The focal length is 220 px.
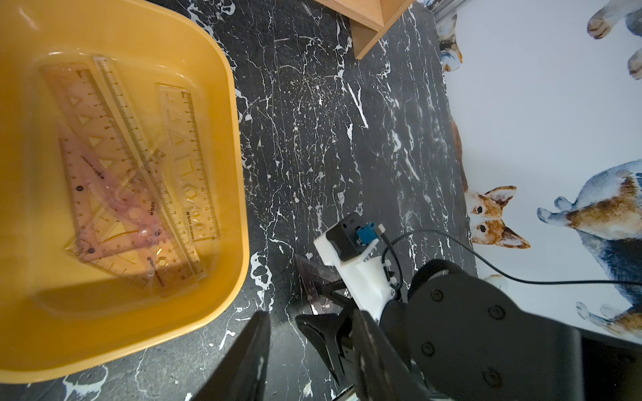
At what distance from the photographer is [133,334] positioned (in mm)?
161

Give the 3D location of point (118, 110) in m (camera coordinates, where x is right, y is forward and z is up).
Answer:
(-0.182, 0.208, 0.075)

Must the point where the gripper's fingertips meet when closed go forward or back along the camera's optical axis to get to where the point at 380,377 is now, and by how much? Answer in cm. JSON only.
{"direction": "back", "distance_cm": 3.3}

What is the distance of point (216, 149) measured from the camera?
0.789 feet

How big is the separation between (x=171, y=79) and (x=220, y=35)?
0.292 ft

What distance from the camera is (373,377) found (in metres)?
0.069

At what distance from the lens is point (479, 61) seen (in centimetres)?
57.1

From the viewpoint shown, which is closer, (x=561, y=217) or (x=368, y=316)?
(x=368, y=316)

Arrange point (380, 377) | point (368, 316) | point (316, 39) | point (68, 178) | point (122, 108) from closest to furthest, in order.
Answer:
1. point (380, 377)
2. point (368, 316)
3. point (68, 178)
4. point (122, 108)
5. point (316, 39)

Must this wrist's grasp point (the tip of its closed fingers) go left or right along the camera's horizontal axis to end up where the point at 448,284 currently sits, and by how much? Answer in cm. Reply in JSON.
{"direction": "right", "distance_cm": 8.4}

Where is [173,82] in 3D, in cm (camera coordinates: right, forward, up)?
(-14.7, 23.6, 11.2)

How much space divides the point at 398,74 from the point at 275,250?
43.4cm

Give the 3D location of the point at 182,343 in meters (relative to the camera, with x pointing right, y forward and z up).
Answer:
(-0.127, 0.219, -0.134)

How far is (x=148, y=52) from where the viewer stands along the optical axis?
0.704ft

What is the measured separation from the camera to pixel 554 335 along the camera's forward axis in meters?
0.110

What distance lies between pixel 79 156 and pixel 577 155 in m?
0.782

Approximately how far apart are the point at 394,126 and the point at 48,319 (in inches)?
19.93

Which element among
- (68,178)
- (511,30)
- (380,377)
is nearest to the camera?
(380,377)

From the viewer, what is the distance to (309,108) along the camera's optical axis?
0.337m

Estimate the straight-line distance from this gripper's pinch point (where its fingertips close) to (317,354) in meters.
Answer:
0.249

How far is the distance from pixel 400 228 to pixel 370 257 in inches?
9.40

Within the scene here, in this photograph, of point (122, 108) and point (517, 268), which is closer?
point (122, 108)

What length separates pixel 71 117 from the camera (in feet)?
0.630

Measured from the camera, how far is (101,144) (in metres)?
0.200

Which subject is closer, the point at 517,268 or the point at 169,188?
the point at 169,188

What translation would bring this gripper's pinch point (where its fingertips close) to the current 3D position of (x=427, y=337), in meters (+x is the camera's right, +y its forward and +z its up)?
(0.066, 0.035, -0.027)

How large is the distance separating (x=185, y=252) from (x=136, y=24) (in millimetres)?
193
